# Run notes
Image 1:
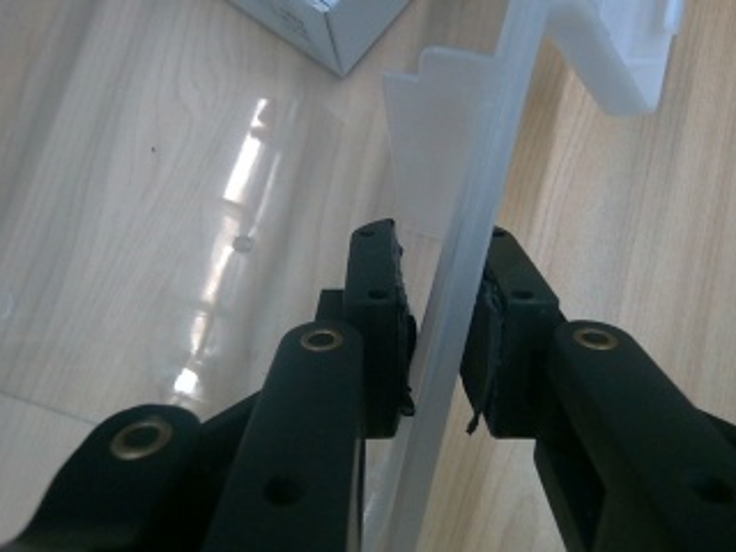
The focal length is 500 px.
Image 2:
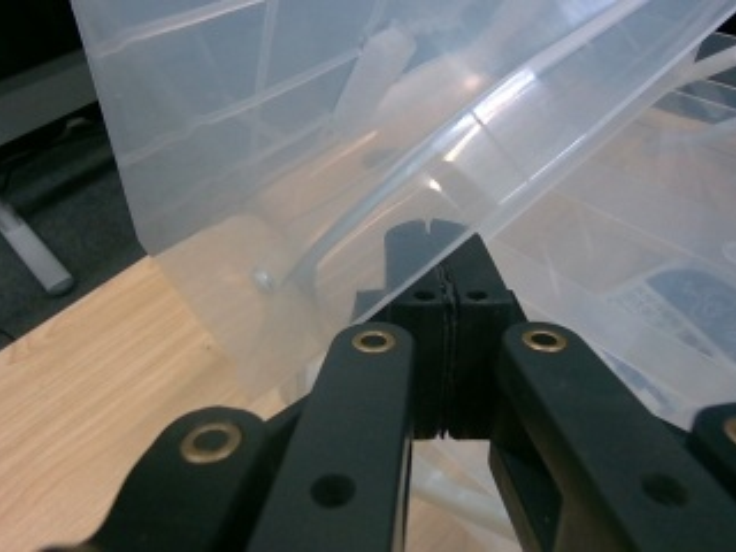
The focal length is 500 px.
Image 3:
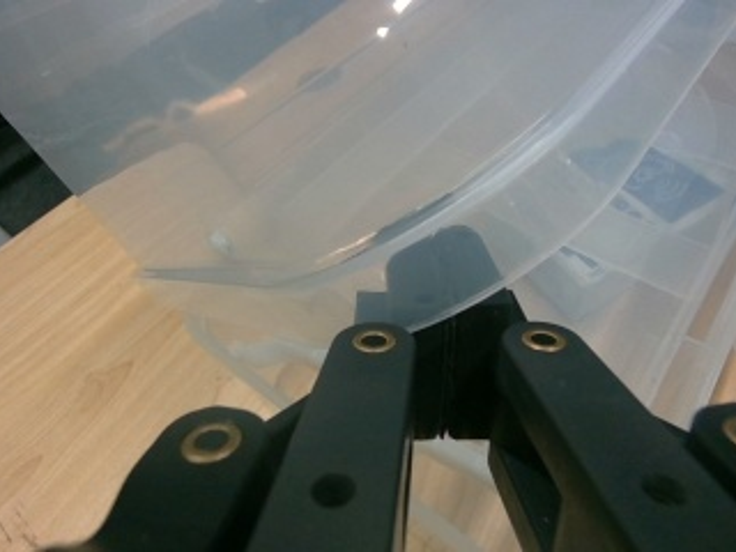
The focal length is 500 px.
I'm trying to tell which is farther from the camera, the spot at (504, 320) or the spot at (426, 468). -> spot at (426, 468)
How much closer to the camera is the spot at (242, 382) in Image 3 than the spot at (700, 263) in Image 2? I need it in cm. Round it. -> 7
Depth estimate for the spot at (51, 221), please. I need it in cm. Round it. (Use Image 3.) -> 41
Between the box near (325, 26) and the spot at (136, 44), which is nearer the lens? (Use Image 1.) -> box near (325, 26)
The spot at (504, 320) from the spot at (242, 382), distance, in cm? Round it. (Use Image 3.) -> 23
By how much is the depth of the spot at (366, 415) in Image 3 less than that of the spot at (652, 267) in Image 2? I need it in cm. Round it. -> 30
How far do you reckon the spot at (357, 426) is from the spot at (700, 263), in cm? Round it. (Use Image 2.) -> 40
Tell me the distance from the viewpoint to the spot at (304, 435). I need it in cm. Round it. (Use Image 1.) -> 6
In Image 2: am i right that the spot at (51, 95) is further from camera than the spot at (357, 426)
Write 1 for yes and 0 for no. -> 1
